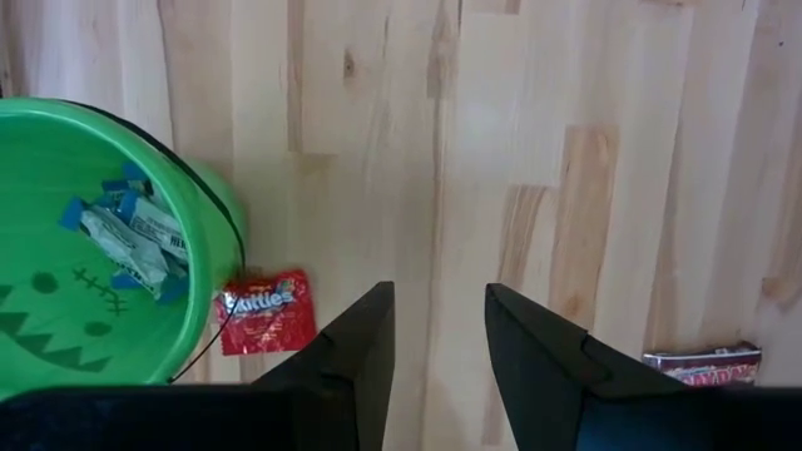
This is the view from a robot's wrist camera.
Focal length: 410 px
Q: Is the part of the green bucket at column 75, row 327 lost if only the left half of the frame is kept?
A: no
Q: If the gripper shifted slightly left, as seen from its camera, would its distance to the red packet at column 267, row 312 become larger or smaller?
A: smaller
